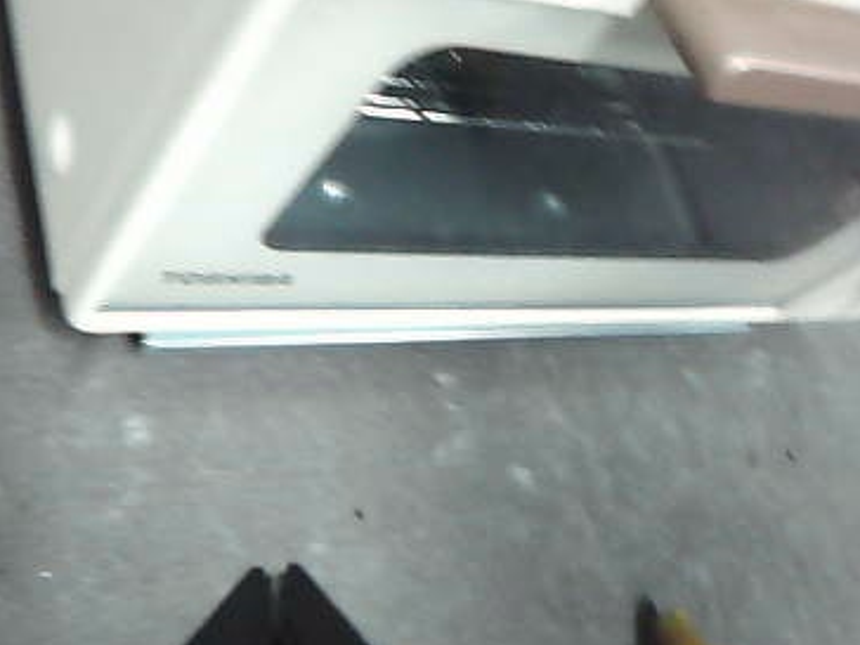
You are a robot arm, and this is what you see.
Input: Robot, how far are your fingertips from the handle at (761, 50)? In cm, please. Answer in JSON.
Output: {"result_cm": 15.5}
